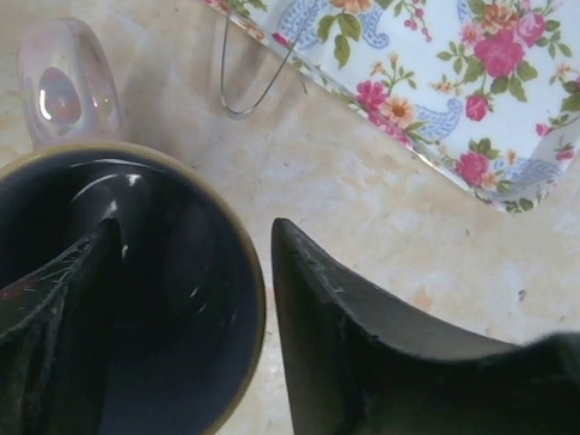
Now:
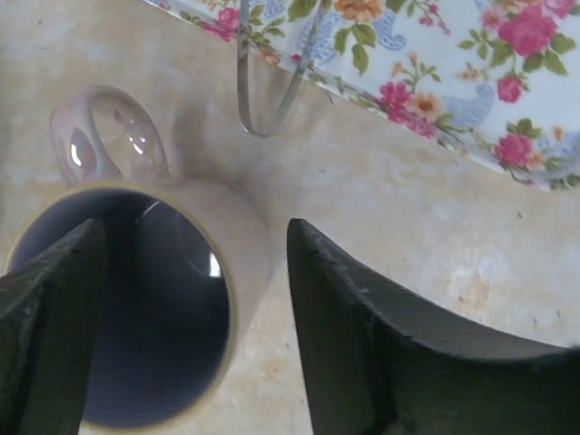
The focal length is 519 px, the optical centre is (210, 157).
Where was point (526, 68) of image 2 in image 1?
[493, 89]
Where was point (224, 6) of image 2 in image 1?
out of view
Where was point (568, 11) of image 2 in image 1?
[535, 41]
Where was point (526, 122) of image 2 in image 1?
[486, 142]
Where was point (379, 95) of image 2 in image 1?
[356, 92]
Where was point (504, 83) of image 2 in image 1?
[472, 100]
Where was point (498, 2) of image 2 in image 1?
[477, 20]
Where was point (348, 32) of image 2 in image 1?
[334, 20]
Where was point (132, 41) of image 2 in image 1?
out of view
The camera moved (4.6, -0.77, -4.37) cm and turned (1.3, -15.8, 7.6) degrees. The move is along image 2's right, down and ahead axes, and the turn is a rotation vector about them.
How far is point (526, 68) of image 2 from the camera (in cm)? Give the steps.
Same point in image 1: (493, 89)
Lens distortion: small
Corrected for the turn = (493, 89) rotated by (-1.3, 15.8, -7.6) degrees = (701, 31)
Disparity in x = 701 − 526 = 175 px
Pixels from centre = 701 − 210 = 491 px
Depth = (focal length × move right − pixels from centre × move ahead) ÷ disparity = (519 × 4.6 − 491 × (-4.37)) ÷ 175 = (2387.4 − (-2145.67)) ÷ 175 = 4533.07 ÷ 175 = 25.9 cm
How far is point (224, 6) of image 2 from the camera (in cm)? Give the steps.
Same point in image 1: out of view, so can't triangulate
Depth ≈ 29.1 cm
